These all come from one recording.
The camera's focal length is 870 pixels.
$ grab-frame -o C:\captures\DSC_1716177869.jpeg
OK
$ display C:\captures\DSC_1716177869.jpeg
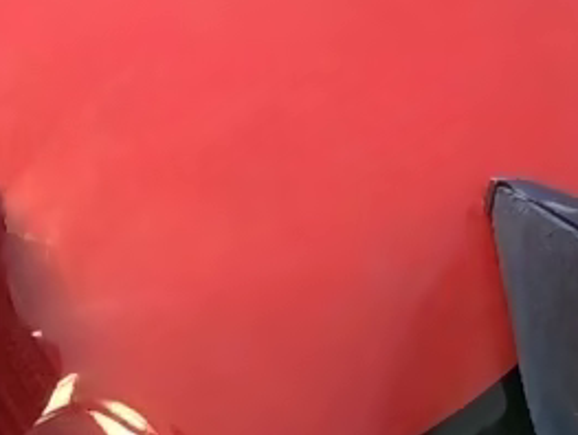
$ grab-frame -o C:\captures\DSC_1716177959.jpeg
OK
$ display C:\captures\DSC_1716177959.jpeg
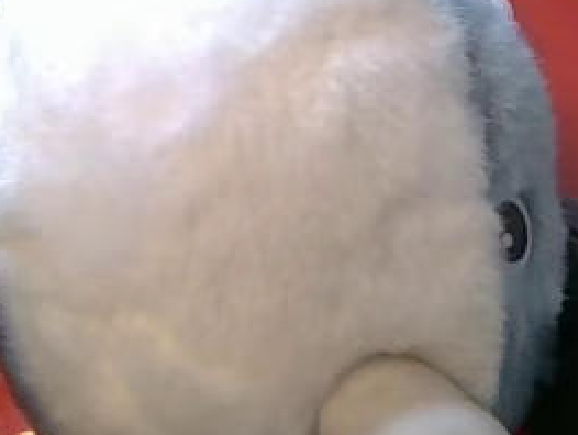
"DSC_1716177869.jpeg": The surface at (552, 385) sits 0.105 m from the camera.
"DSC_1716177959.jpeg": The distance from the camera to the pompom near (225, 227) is 0.087 m.
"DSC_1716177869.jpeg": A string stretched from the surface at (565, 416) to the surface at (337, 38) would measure 0.059 m.
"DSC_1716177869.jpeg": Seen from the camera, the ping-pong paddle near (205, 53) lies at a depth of 0.123 m.
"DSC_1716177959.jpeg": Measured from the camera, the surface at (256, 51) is 0.088 m away.
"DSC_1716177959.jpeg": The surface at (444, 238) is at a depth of 0.090 m.
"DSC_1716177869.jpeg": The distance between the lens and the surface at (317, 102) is 0.125 m.
